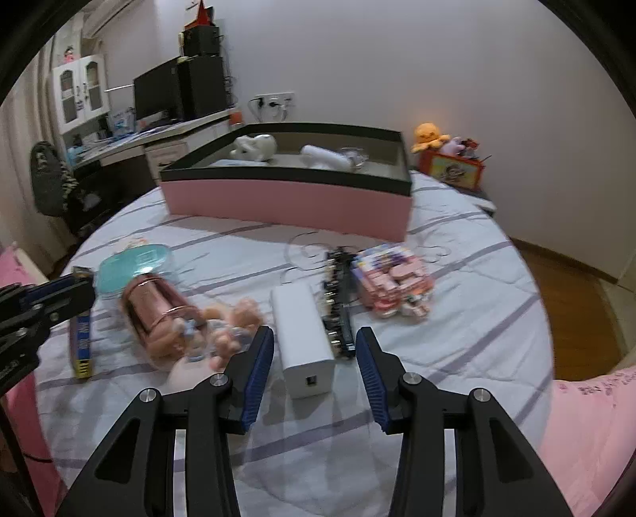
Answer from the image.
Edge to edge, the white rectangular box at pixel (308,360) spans 2 cm.
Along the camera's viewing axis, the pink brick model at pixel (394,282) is 15 cm out.
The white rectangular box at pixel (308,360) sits 10 cm from the camera.
